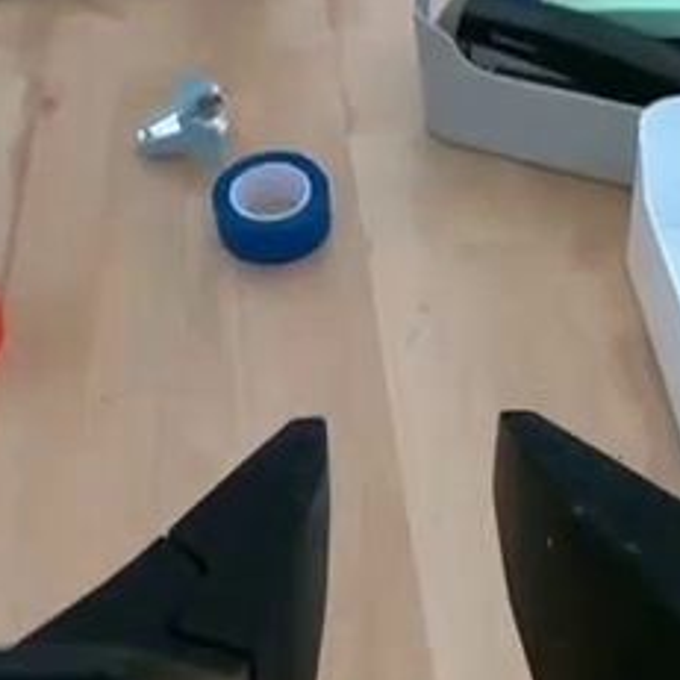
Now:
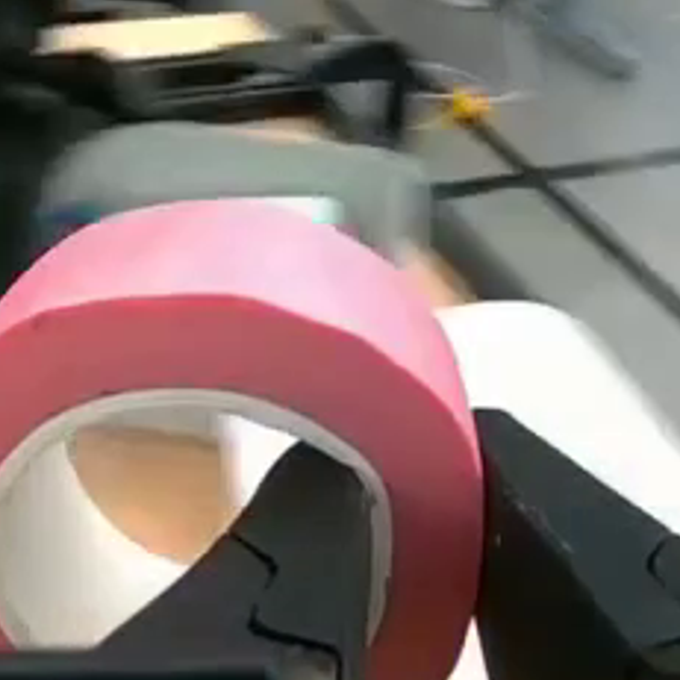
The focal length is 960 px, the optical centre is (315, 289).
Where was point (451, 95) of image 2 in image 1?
out of view
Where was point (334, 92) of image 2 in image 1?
out of view
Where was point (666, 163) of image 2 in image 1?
out of view
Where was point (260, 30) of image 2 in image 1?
out of view
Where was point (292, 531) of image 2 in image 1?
on the gripper
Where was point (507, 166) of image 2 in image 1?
out of view
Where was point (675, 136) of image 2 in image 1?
out of view
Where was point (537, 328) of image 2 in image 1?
out of view
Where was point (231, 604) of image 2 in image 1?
on the gripper
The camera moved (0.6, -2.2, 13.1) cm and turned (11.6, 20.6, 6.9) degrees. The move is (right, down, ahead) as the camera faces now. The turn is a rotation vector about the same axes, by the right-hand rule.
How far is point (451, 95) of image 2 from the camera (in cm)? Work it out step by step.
Match in image 1: out of view, so can't triangulate
Estimated depth ≈ 262.5 cm
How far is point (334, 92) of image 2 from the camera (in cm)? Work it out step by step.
Match in image 1: out of view, so can't triangulate
Estimated depth ≈ 65.9 cm
